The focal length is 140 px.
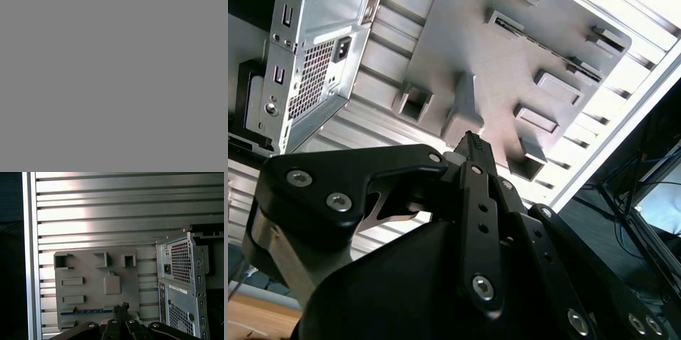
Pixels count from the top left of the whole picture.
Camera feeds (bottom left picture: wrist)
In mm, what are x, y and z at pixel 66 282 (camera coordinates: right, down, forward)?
(-116, 64, 357)

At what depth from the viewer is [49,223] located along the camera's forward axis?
0.379 meters

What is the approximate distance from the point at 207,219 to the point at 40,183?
476mm

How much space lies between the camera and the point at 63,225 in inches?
14.91

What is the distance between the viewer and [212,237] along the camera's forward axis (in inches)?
8.29

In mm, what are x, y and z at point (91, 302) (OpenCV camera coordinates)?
(-54, 117, 365)

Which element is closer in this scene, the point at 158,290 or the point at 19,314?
the point at 158,290

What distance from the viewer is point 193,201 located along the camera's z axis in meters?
0.383

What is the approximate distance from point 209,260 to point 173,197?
0.245 metres

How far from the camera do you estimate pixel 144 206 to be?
38.1cm

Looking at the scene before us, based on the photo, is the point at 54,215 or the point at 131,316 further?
the point at 54,215

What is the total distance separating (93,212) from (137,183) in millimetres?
147

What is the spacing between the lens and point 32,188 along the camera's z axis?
381 mm

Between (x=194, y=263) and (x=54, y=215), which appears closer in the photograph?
(x=194, y=263)

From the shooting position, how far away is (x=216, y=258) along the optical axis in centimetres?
21.9

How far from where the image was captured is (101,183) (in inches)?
15.03

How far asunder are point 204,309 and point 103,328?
0.175m
